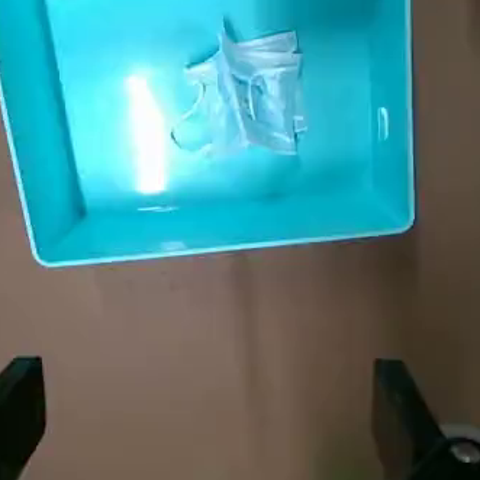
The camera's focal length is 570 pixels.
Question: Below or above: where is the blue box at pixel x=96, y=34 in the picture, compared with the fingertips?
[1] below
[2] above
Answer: 2

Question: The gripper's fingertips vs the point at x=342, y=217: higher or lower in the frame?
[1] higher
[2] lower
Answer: 2

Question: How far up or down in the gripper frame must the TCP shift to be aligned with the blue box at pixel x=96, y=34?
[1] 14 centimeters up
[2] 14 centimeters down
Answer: 1

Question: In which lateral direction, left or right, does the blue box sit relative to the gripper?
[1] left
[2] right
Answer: 1

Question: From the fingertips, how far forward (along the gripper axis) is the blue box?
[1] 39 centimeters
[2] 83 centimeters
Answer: 1

